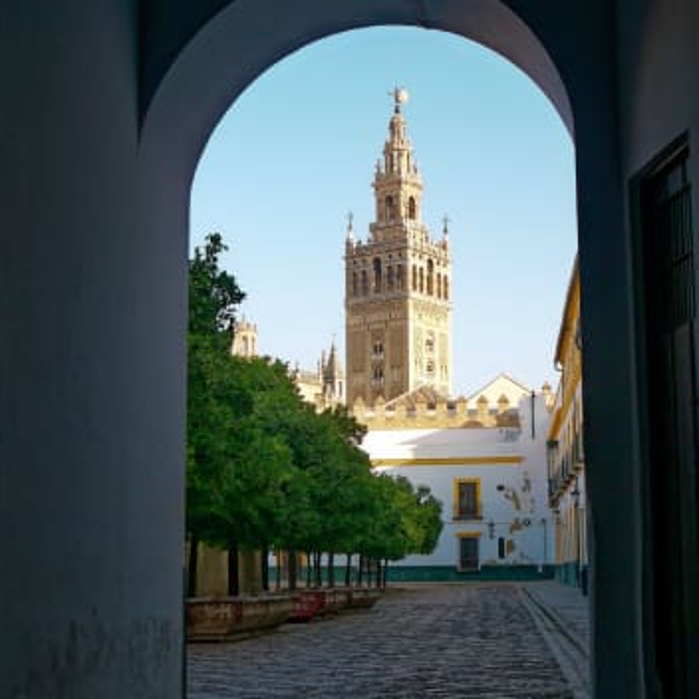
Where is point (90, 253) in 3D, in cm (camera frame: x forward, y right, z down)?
(750, -130, -48)

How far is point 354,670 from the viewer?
1592cm

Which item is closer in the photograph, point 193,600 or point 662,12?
point 662,12

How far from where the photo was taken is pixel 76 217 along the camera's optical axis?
7.27 m

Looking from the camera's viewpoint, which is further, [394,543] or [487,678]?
[394,543]

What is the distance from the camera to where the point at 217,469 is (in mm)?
21597

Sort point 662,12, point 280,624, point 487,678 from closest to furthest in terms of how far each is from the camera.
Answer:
point 662,12 → point 487,678 → point 280,624

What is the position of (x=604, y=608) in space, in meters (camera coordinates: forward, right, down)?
(7.84, 1.36, 1.38)

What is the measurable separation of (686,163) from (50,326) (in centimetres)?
320

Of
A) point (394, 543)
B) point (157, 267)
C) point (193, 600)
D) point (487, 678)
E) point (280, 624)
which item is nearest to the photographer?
point (157, 267)

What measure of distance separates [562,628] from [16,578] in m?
18.4

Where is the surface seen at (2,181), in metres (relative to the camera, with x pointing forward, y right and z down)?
(6.24, -1.44, -0.70)

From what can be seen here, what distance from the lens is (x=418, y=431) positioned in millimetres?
75349

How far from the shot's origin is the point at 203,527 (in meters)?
23.2

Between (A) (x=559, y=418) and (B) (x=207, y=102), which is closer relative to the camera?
(B) (x=207, y=102)

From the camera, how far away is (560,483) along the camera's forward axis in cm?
5488

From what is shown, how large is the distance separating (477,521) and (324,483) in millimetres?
40710

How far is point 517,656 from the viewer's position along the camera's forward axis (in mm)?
17799

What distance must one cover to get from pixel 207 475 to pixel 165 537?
496 inches

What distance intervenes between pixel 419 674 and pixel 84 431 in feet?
28.0

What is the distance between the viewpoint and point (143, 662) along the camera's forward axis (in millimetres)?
8338

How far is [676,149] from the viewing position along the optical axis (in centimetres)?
734

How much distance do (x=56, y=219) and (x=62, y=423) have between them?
0.96 metres
